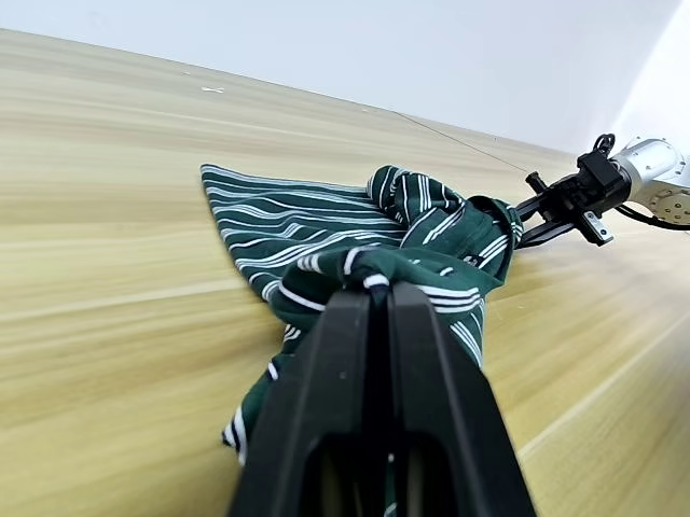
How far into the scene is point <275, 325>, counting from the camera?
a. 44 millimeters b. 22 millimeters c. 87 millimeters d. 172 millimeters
d. 172 millimeters
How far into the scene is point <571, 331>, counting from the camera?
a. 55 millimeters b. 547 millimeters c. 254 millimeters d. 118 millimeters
c. 254 millimeters
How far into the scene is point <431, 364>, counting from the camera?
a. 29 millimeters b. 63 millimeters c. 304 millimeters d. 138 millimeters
b. 63 millimeters
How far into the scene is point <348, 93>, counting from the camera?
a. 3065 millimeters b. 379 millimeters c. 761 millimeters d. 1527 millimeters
c. 761 millimeters
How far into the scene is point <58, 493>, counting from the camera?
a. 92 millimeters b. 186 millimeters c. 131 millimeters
a. 92 millimeters
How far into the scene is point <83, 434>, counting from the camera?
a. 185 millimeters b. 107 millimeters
b. 107 millimeters
